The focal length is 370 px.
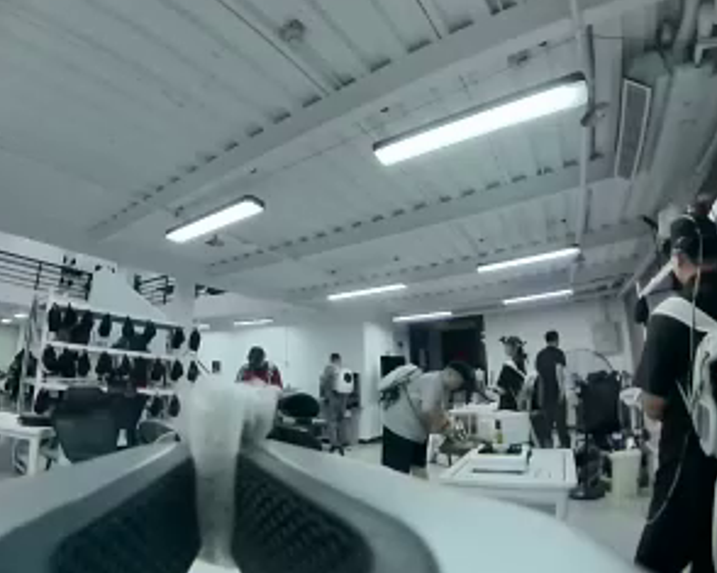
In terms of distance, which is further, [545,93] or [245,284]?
[245,284]

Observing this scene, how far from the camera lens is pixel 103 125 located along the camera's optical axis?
194.4 cm

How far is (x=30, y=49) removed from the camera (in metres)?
1.195

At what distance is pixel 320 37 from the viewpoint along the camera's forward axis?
169.5 centimetres

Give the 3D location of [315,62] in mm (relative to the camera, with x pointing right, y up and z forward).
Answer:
(-166, 1240, 1858)

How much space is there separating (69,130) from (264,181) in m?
1.671

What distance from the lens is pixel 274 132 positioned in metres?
2.291

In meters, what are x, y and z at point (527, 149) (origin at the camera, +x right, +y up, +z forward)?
(1.408, 1.046, 2.953)

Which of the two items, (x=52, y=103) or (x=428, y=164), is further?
(x=428, y=164)

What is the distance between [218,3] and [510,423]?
363.0cm

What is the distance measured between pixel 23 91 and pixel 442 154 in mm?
3068

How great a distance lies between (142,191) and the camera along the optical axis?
9.516 ft

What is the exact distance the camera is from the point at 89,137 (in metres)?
2.032

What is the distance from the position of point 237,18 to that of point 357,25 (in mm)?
602

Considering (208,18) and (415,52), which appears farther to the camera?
(415,52)

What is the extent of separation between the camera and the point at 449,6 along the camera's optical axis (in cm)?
161.0

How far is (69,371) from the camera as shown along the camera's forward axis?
2709mm

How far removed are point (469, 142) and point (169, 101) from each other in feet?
7.183

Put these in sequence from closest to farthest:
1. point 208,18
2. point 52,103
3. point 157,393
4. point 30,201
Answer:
point 208,18, point 52,103, point 30,201, point 157,393

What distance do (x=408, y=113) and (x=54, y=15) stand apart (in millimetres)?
2182

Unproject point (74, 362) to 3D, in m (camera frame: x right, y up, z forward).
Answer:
(-2.650, -0.806, 2.779)

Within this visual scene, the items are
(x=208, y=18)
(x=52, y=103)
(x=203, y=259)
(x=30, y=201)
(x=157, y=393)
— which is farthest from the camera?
(x=203, y=259)

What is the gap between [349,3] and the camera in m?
1.521
